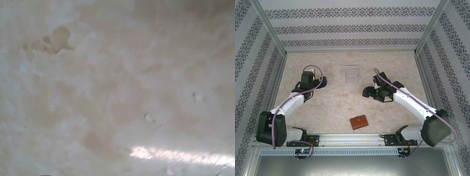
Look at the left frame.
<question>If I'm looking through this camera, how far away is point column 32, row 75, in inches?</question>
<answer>That's 11.5in.</answer>
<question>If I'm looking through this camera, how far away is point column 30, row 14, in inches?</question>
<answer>That's 10.9in.</answer>
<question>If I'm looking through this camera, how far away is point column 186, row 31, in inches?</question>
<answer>That's 7.3in.</answer>
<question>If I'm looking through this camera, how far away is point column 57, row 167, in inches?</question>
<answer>That's 11.7in.</answer>
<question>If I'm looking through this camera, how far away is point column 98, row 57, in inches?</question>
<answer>That's 9.4in.</answer>
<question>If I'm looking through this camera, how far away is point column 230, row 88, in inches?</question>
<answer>That's 6.9in.</answer>
